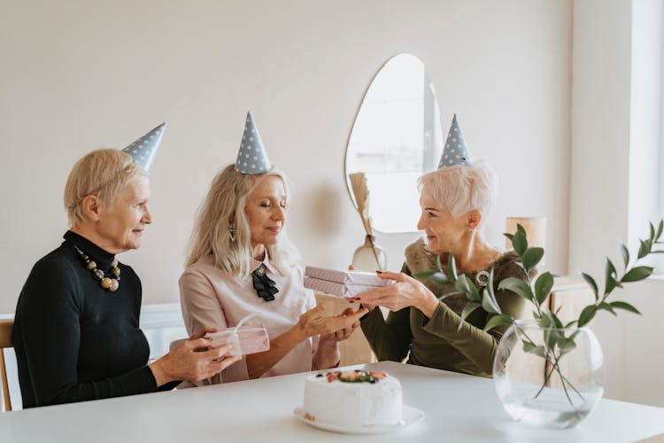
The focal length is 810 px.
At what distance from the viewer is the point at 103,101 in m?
3.07

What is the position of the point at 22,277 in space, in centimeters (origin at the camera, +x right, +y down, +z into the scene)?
(-111, 20, 290)

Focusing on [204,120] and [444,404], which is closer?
[444,404]

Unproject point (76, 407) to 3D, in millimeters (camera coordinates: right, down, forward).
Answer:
(-534, 388, 1686)

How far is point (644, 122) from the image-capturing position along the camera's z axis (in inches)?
182

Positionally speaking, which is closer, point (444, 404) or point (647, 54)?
point (444, 404)

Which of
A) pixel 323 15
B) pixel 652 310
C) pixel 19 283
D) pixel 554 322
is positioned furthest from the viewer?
pixel 652 310

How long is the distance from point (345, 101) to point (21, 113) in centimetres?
153

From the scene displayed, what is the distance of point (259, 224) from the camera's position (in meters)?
2.49

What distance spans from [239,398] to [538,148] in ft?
11.2

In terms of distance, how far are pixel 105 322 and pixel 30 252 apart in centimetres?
99

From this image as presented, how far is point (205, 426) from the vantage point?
1559 millimetres

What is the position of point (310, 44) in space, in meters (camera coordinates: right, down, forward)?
(-0.10, -0.81, 3.70)

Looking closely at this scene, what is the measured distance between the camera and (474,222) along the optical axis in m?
2.49

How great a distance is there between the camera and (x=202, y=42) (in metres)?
3.35

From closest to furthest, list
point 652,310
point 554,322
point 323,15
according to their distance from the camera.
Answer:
1. point 554,322
2. point 323,15
3. point 652,310

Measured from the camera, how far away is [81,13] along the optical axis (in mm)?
3014

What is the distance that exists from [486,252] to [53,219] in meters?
1.58

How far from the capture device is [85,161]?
212 cm

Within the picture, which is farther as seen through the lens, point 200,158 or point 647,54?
point 647,54

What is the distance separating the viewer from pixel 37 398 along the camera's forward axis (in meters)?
1.89

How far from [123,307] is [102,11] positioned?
1.41 meters

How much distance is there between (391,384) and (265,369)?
0.86 meters
